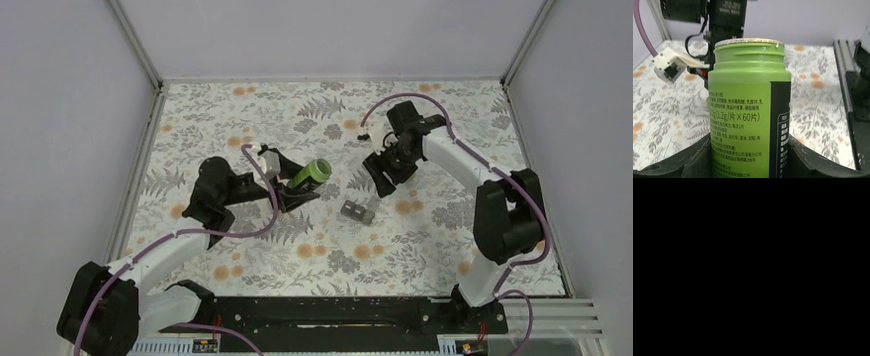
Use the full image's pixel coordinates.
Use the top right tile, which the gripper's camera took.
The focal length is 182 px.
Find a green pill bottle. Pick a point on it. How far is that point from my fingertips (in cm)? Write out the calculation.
Where the fingertips would meet: pixel (749, 135), depth: about 14.9 cm
Green pill bottle: pixel (747, 120), depth: about 9.1 cm
Forward = object depth - fingertip depth = 9.1 - 14.9 = -5.8 cm
Right of the fingertips: about 0.0 cm
Down from the fingertips: about -1.5 cm
Straight-line distance = sqrt(forward^2 + right^2 + down^2) = sqrt((-5.8)^2 + 0.0^2 + (-1.5)^2) = 6.0 cm
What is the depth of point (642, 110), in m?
0.511
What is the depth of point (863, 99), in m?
0.464
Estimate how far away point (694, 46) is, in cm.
74.8
